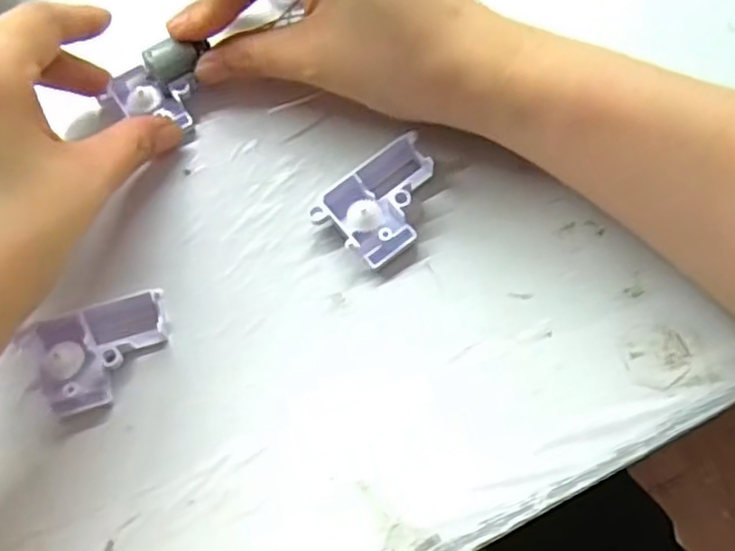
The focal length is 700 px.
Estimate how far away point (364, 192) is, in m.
0.269
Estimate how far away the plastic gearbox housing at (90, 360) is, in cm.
25.4
